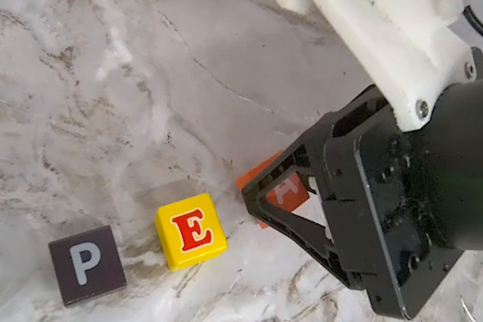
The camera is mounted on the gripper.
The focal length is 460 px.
- Can you estimate how wide the block located at (192, 238) actually is? Answer in cm. Reply in plain English.
- Probably around 3.1cm.
- distance camera the block located at (192, 238)
Answer in cm. Reply in plain English.
- Estimated at 22.7cm.
